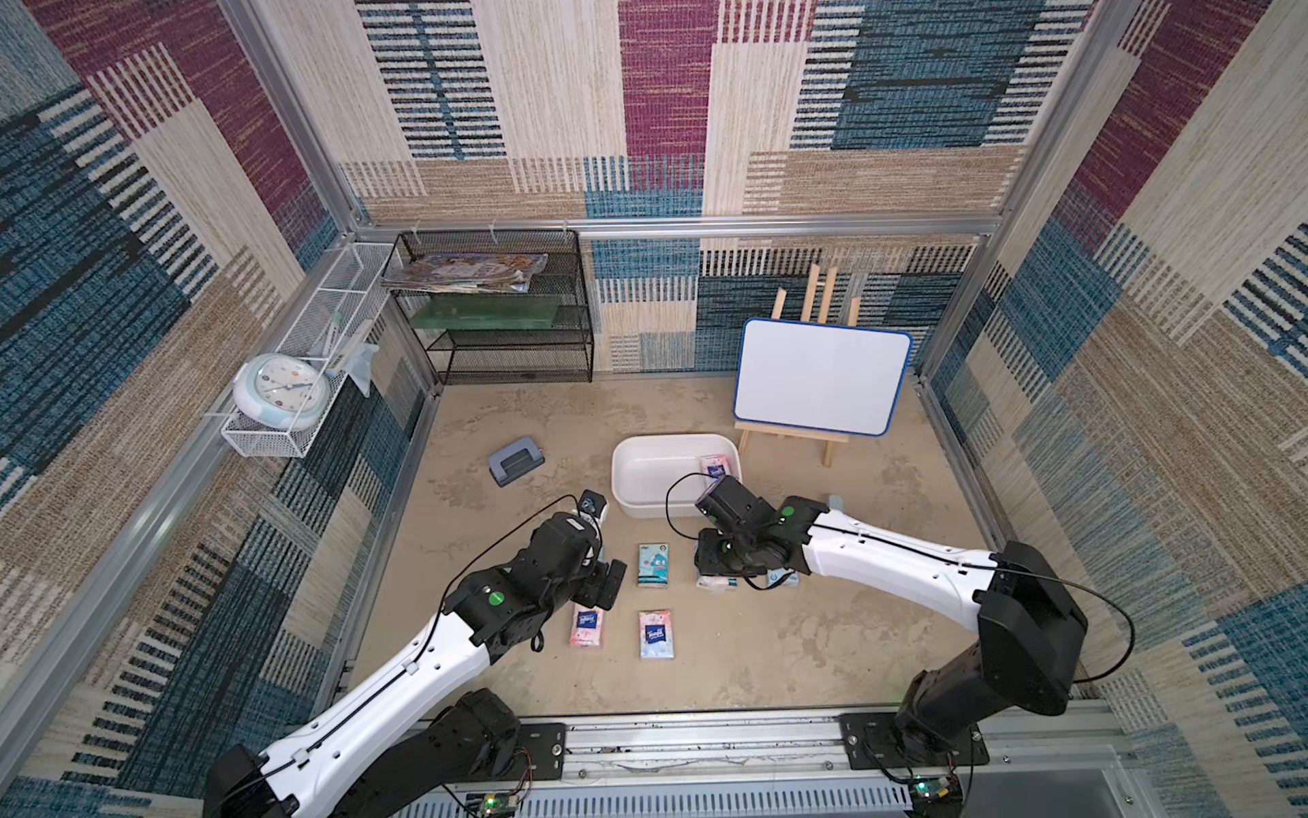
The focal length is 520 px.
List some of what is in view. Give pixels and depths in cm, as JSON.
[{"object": "green board on shelf", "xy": [434, 311], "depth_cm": 103.1}, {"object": "blue framed whiteboard", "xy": [787, 372], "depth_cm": 95.4}, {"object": "black wire mesh shelf", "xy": [490, 306], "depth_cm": 109.3}, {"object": "white round clock", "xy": [286, 391], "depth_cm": 68.4}, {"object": "colourful magazine on shelf", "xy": [486, 272], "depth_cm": 87.2}]
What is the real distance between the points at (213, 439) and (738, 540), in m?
0.662
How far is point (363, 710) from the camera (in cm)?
44.3
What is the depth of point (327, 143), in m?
0.844
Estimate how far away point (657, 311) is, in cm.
113.4
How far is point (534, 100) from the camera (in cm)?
79.8
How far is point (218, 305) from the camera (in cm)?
66.9
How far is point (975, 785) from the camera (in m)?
0.702
